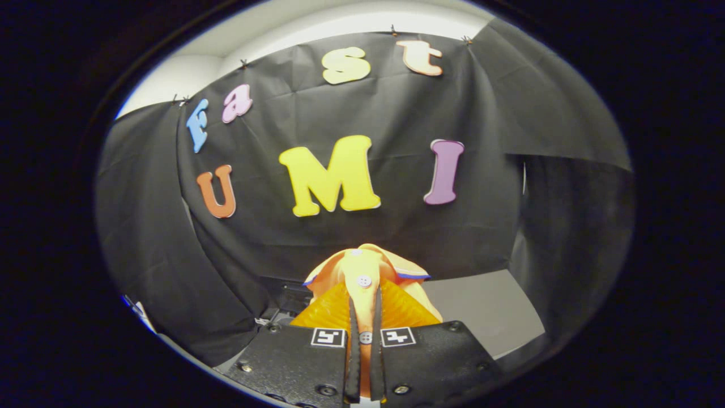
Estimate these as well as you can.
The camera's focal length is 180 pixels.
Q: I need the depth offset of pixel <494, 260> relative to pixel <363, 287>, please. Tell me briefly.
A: It's 55 cm deeper.
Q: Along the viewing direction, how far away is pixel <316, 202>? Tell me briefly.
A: Around 70 cm.
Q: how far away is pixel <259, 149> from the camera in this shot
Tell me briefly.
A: About 65 cm from the camera.
